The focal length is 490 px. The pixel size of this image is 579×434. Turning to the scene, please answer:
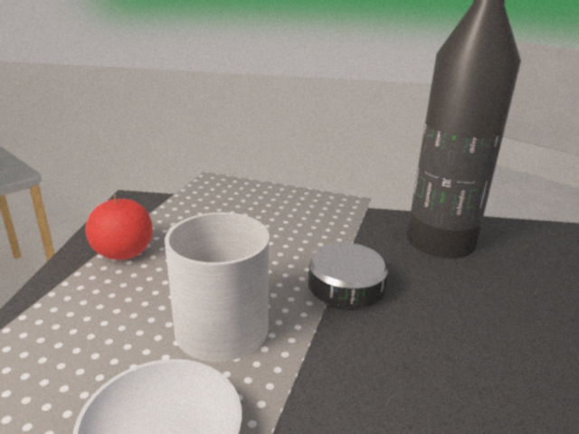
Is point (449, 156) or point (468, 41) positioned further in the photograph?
point (449, 156)

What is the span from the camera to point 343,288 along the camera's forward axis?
49.3 cm

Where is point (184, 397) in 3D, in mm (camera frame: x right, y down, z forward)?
(-85, 145, 395)

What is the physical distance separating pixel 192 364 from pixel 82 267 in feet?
0.777

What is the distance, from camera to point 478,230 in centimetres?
60.1

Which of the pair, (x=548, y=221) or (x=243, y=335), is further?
(x=548, y=221)

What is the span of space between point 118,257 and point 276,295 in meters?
0.187

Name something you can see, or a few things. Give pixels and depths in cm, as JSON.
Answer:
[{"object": "can", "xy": [347, 276], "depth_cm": 50.2}, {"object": "mug", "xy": [219, 291], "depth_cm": 40.3}]

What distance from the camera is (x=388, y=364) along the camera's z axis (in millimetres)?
443

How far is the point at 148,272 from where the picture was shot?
1.833 ft

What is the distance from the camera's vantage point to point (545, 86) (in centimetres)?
145.3

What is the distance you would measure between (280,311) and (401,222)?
259 mm

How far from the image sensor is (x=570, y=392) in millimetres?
420

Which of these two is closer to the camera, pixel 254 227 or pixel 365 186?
pixel 254 227

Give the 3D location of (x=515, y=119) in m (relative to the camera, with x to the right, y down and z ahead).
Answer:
(0.710, -0.306, 1.543)

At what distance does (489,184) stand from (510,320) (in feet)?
0.529

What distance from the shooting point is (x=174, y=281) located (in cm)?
41.8

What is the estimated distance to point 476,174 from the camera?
553 mm
